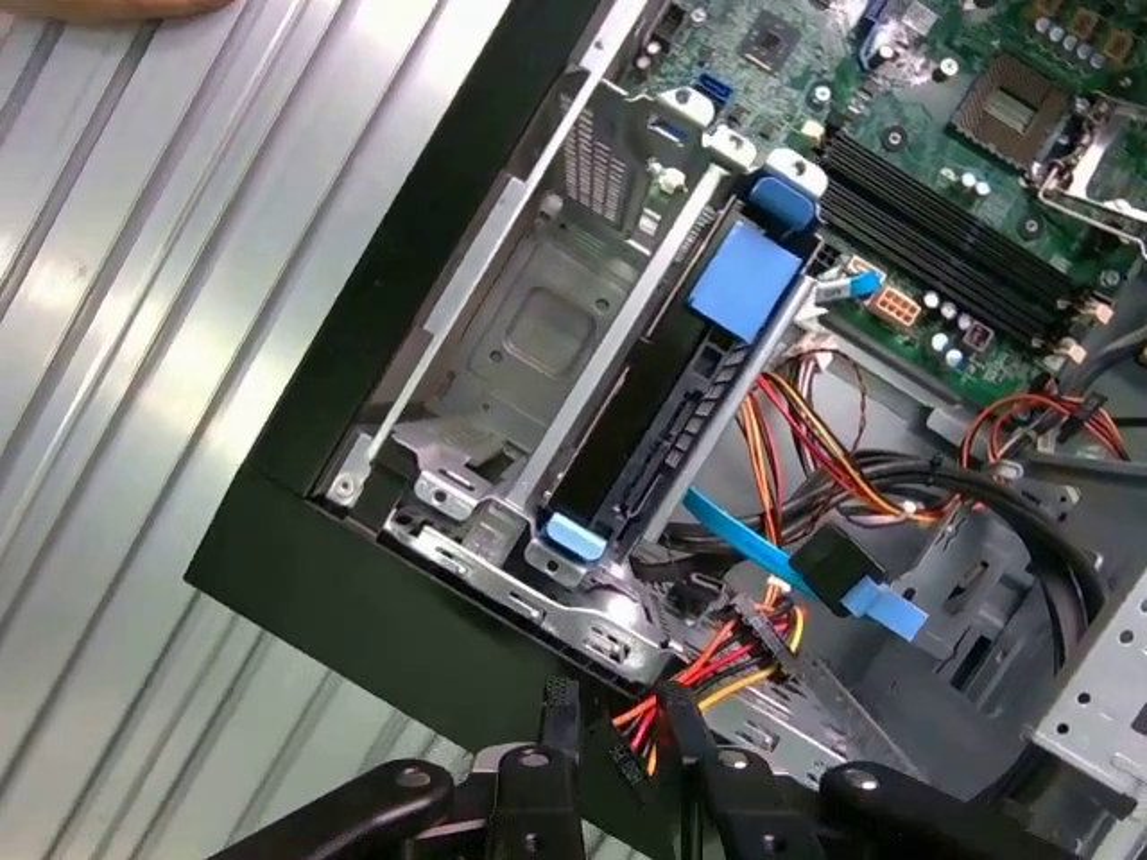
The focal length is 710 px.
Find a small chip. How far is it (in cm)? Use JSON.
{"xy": [775, 36], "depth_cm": 31.5}
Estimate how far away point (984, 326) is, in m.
0.318
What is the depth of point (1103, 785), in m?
0.198
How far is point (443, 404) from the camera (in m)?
0.343
